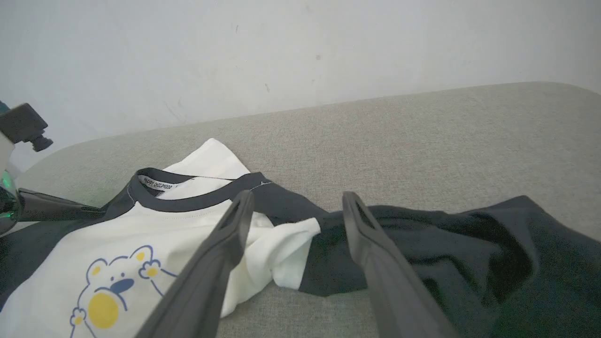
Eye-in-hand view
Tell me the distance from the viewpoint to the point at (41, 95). 22.9 in.
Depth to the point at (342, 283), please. It's roughly 6.0 in from the lens.
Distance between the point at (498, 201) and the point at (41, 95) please 38.0 in or so.
